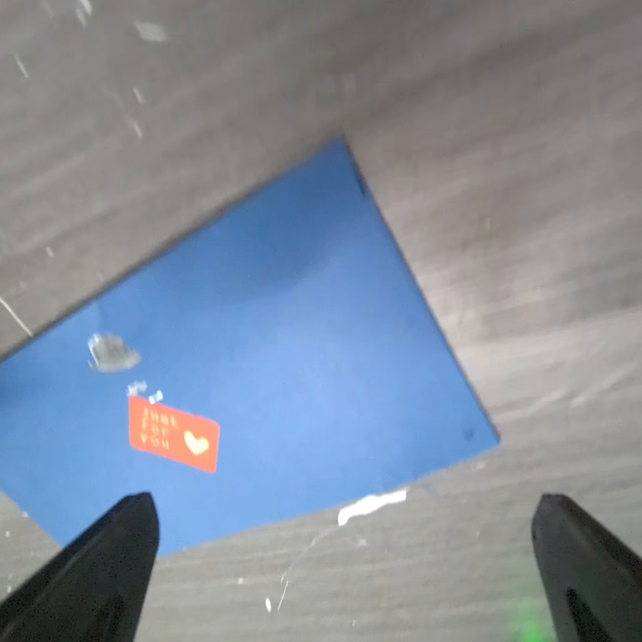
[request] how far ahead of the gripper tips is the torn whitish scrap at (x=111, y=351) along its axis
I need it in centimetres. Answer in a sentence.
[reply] Looking down the gripper's axis, the fingertips are behind the torn whitish scrap at (x=111, y=351) by 5.9 centimetres.
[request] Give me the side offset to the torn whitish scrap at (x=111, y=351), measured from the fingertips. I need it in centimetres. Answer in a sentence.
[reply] The left-right offset of the torn whitish scrap at (x=111, y=351) with respect to the end effector is 9.2 centimetres left.
